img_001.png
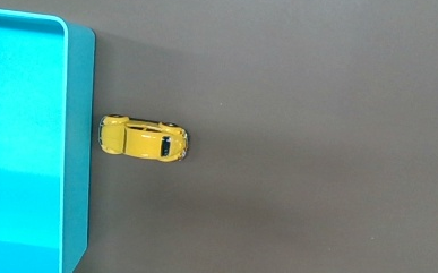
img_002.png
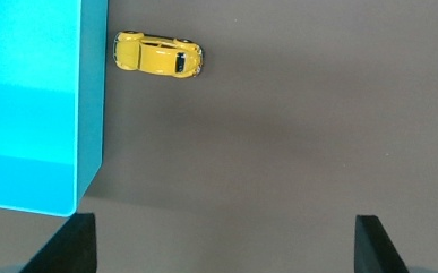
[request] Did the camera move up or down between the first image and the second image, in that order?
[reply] down
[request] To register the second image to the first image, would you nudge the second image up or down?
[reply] down
